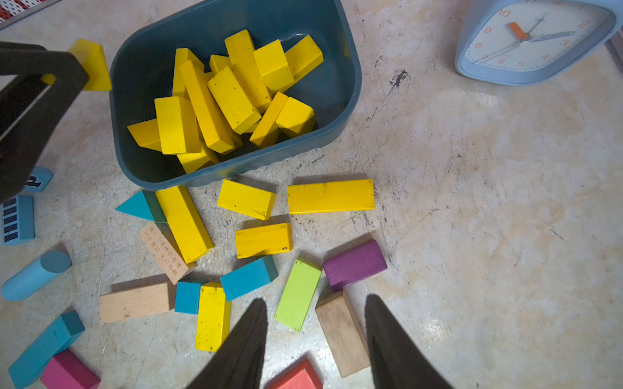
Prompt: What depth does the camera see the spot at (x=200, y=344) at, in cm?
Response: 22.9

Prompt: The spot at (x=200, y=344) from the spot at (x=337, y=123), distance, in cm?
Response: 25.1

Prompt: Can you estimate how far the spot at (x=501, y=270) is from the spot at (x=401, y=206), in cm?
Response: 10.7

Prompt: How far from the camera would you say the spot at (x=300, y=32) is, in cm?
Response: 26.2

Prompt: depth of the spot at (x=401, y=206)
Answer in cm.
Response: 23.3

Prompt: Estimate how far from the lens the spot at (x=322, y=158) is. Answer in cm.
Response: 25.2

